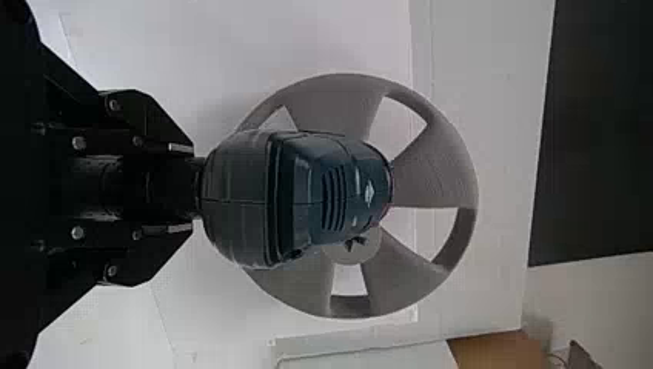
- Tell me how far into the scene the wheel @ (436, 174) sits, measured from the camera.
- Looks like 333 millimeters.
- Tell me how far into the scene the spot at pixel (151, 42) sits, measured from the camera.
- Looks like 388 millimeters.
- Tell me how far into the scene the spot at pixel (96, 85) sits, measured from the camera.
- Looks like 399 millimeters.
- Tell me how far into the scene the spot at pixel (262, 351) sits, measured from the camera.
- Looks like 1097 millimeters.
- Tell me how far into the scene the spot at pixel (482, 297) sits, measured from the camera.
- Looks like 1227 millimeters.
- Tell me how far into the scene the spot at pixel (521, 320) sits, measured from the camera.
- Looks like 1280 millimeters.
